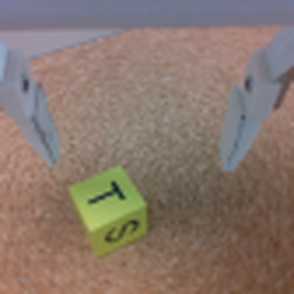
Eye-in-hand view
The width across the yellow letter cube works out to 3.3cm.
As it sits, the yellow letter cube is 3.5cm tall.
